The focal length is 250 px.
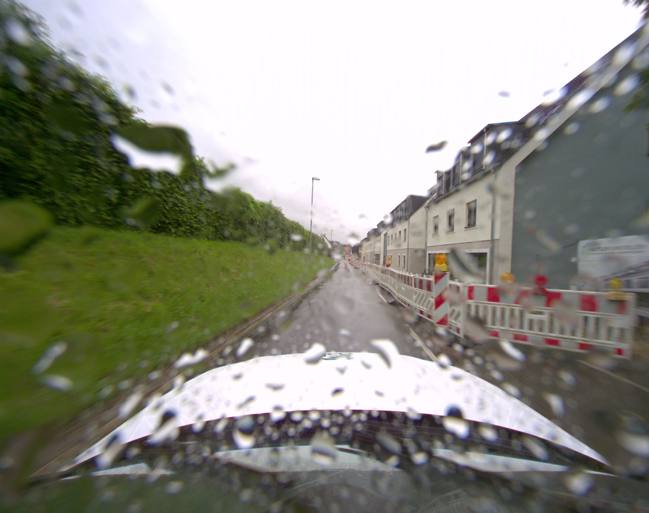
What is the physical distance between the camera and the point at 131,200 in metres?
7.51

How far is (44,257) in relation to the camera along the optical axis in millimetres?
3832

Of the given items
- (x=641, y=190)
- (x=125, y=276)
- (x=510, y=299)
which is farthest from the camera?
(x=641, y=190)

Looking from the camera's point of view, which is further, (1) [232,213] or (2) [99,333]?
(1) [232,213]

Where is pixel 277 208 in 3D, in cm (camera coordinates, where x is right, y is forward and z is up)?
(-421, 2260, 428)

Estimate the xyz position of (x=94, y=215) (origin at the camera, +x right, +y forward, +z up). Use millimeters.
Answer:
(-5938, 6566, 1034)

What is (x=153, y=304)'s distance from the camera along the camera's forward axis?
14.5 feet

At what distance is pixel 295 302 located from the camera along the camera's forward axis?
28.3ft

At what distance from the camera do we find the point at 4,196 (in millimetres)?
4829

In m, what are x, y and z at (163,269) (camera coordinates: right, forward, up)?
(-3.48, 5.46, -0.27)

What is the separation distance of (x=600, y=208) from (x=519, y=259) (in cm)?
390

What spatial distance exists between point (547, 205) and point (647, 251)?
287 inches

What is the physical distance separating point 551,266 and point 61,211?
16535 mm

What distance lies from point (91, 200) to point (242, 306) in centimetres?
443

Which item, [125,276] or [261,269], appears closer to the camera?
[125,276]

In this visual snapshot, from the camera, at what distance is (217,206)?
12089 mm

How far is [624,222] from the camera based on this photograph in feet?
34.0

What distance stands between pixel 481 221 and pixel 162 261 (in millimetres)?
12889

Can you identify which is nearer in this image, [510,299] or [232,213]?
[510,299]

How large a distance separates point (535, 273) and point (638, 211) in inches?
193

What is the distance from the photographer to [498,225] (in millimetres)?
10540

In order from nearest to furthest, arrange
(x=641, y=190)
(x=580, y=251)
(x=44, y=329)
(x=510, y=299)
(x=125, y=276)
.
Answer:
(x=44, y=329) → (x=510, y=299) → (x=125, y=276) → (x=580, y=251) → (x=641, y=190)

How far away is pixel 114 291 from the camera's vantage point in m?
4.31
